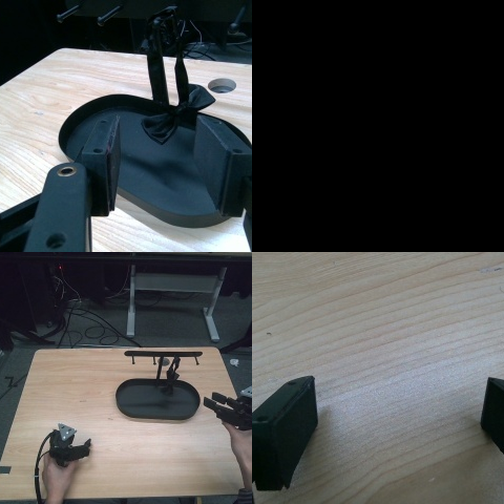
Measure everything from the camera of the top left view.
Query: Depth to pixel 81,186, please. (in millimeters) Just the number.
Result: 65
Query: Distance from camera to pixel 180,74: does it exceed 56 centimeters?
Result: No
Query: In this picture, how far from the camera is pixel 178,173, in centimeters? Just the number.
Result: 29.3
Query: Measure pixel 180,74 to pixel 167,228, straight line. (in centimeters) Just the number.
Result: 17.5
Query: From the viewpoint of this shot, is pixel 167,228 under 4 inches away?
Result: No
